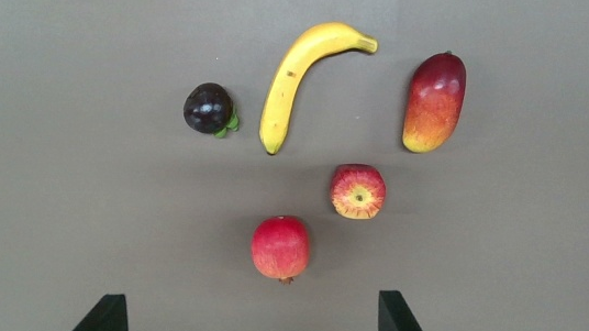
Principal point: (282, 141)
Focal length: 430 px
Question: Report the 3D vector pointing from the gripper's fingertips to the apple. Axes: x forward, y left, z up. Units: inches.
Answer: (13.3, -3.9, 0.0)

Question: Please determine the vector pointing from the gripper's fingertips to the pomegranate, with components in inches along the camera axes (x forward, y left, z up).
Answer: (14.1, -0.4, -2.7)

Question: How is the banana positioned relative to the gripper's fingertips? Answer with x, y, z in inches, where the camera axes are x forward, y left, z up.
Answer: (13.5, -0.8, 5.5)

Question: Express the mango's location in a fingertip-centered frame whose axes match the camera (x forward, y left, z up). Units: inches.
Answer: (12.5, -7.2, 4.2)

